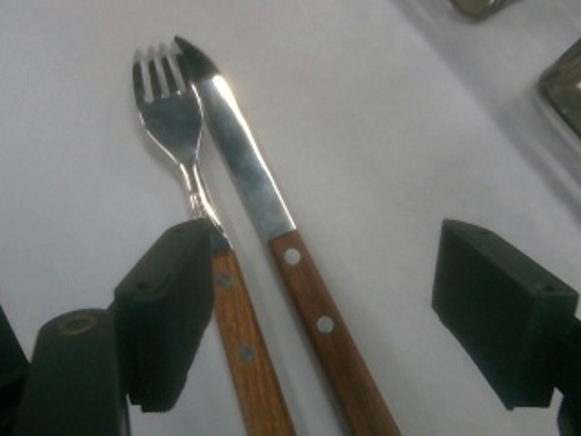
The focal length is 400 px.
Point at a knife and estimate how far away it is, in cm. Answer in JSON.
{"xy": [351, 380], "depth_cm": 13.9}
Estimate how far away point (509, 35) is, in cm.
19.3
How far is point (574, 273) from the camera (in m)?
0.163
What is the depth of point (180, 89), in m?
0.159
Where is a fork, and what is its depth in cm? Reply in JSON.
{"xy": [167, 99], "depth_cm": 15.7}
